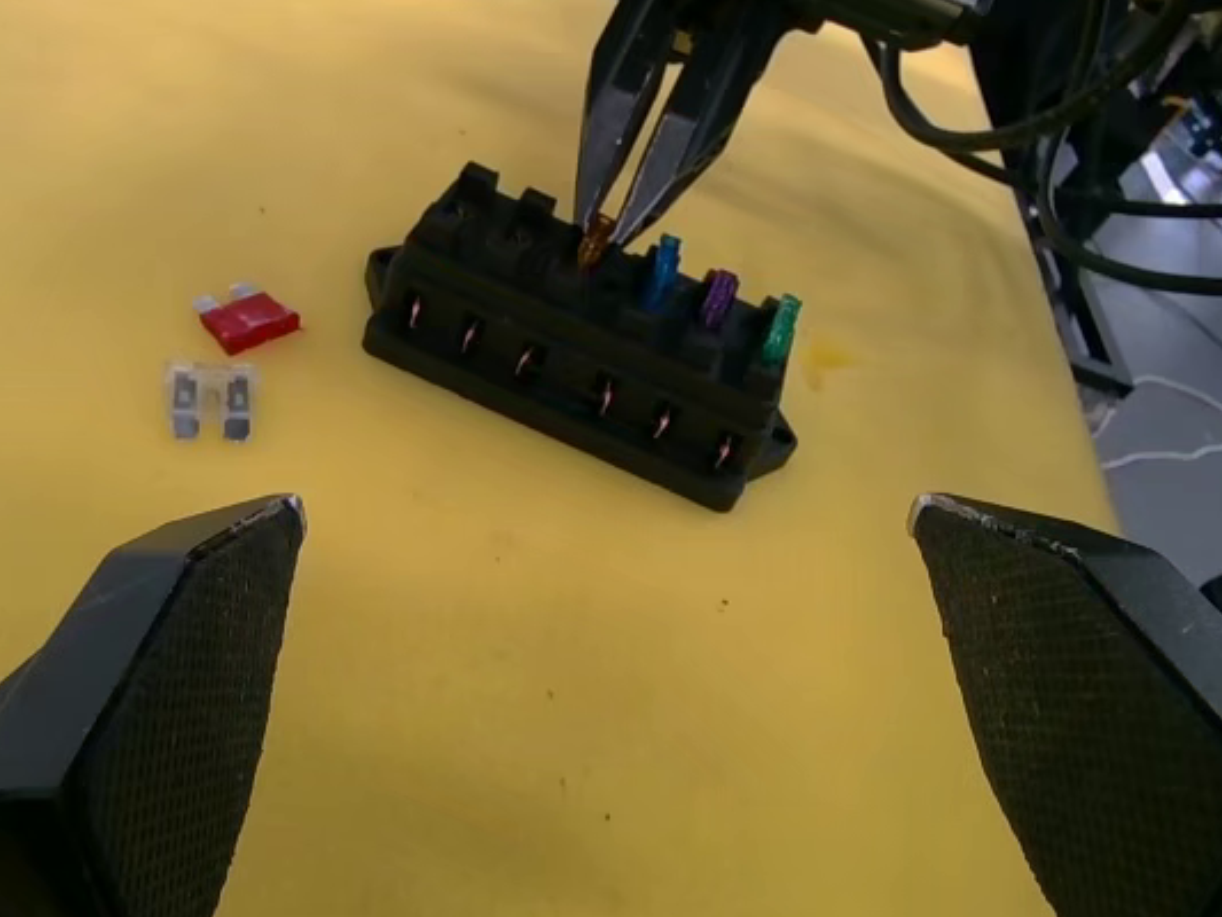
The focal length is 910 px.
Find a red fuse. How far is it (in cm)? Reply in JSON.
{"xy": [251, 319], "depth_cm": 20.7}
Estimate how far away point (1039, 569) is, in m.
0.078
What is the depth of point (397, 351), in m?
0.211
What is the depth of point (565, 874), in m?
0.147
